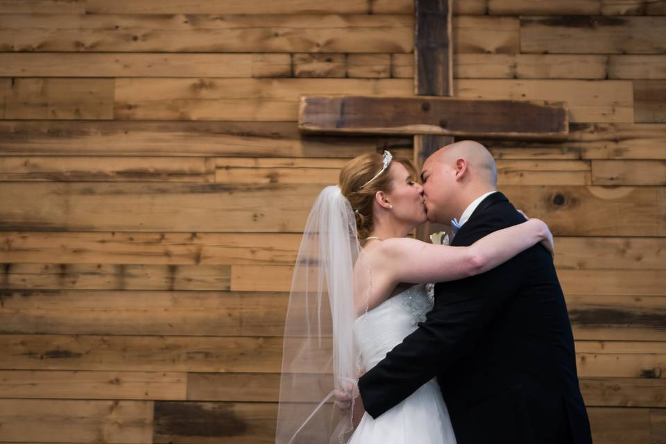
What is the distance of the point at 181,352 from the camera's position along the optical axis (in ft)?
10.2

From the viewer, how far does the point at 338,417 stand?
2.35m

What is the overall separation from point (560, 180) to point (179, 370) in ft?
6.84

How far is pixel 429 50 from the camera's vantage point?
3168 millimetres

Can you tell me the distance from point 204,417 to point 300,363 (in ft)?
3.15

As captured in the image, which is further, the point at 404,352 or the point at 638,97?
the point at 638,97

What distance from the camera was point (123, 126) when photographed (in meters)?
3.24

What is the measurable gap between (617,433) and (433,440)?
1369 mm

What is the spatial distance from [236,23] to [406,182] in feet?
4.49

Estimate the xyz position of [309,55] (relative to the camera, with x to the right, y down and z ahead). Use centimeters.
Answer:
(-12, -84, 324)

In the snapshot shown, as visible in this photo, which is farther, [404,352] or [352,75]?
[352,75]

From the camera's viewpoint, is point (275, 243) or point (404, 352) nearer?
point (404, 352)

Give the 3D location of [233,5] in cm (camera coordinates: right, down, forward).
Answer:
(-51, -111, 329)

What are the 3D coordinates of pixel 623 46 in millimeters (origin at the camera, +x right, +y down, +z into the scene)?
(1478, -892, 3258)

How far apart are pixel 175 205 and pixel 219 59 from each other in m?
0.78

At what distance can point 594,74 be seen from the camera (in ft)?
10.6

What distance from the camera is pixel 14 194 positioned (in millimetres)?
3234

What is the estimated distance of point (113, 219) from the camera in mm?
3191

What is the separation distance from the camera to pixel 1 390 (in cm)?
312

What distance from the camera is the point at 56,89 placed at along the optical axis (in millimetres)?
3283

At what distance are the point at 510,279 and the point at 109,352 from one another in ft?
6.56
